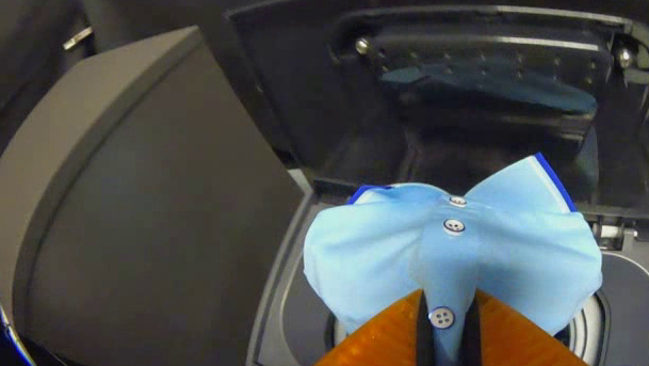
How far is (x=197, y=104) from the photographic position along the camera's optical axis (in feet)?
1.01

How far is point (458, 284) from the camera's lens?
0.431 feet

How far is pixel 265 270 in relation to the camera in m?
0.43

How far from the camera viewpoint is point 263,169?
0.42 meters

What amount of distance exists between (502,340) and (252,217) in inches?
13.60

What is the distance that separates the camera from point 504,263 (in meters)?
0.14

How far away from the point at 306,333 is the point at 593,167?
331 millimetres

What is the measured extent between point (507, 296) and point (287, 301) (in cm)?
27.0

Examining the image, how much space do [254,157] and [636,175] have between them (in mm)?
392

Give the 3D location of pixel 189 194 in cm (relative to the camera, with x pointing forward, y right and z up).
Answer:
(31.5, -13.4, -1.6)

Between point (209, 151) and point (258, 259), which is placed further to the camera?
point (258, 259)

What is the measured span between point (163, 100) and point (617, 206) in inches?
16.55

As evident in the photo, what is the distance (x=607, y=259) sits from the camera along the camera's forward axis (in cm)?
22.7

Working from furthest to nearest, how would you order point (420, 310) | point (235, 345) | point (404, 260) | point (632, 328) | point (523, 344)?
point (235, 345)
point (632, 328)
point (404, 260)
point (420, 310)
point (523, 344)

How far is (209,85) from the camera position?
31.7 centimetres

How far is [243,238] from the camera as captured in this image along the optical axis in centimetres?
39.2

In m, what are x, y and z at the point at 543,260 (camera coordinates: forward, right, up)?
(0.133, 0.097, -0.045)

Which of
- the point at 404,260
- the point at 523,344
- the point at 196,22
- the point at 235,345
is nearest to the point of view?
the point at 523,344

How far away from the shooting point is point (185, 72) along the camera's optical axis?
0.28 metres

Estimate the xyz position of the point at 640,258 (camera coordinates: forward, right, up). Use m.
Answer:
(0.219, 0.287, -0.100)

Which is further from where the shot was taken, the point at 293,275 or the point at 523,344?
the point at 293,275

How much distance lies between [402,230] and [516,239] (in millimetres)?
56

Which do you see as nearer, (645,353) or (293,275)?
(645,353)
